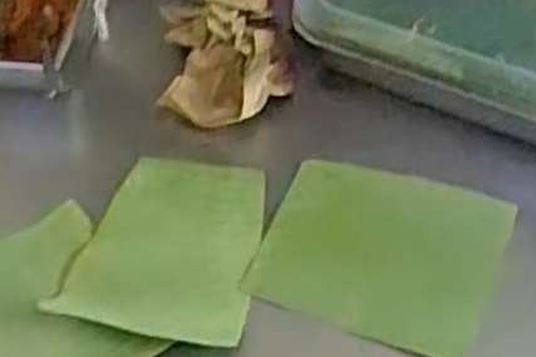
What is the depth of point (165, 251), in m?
0.64
